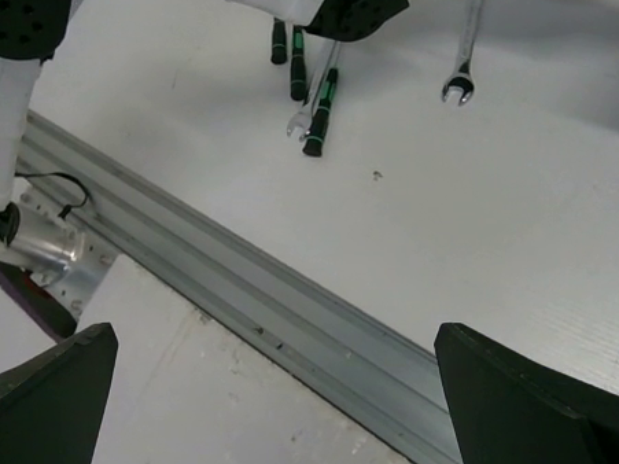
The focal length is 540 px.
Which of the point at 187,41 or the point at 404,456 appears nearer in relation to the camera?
the point at 404,456

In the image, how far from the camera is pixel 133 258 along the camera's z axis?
1.939 feet

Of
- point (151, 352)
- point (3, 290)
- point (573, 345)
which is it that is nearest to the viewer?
point (573, 345)

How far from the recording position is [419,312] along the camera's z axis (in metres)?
0.455

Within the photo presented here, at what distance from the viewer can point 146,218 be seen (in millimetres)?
606

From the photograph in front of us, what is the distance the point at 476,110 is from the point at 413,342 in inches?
8.39

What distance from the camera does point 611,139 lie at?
440mm

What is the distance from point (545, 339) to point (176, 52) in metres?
0.523

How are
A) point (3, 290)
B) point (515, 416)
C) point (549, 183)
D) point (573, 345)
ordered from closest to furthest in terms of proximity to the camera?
point (515, 416) → point (573, 345) → point (549, 183) → point (3, 290)

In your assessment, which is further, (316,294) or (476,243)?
(316,294)

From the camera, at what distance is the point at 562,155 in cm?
45.0

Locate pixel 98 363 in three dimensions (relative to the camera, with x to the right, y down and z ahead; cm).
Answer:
(-5.3, 3.3, 13.2)

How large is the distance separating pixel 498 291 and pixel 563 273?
0.049 m

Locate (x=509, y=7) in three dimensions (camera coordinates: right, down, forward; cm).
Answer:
(18.4, -20.6, 51.1)

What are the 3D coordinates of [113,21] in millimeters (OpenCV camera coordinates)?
(-271, -290, 736)

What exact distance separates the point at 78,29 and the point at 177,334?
1.625 feet

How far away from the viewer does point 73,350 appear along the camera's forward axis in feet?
0.387

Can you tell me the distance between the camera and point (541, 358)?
0.409 m

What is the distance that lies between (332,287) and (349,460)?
147mm

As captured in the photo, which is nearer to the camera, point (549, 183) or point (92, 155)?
point (549, 183)

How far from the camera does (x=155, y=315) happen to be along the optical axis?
55.0 cm

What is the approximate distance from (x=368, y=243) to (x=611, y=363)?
0.682 ft

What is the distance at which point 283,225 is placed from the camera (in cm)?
53.1
